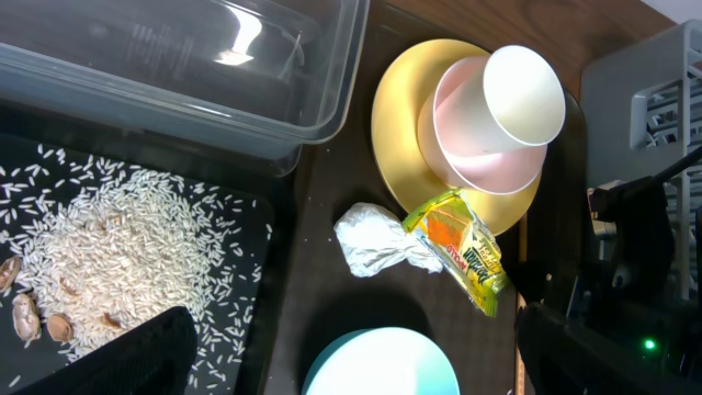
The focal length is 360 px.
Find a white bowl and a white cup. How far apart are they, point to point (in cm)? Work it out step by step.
White bowl: pixel (384, 361), depth ≈ 27.5 cm
White cup: pixel (500, 115), depth ≈ 25.3 cm
Gap across the image ≈ 20.2 cm
Depth gap = 27.5 − 25.3 = 2.2 cm
Straight-line distance = √(gap across the image² + depth gap²) = √(20.2² + 2.2²) = 20.3 cm
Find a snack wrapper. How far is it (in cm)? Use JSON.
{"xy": [444, 224], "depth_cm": 27.7}
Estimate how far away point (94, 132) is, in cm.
23.2
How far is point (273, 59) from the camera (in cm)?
28.4
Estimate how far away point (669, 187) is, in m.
0.311
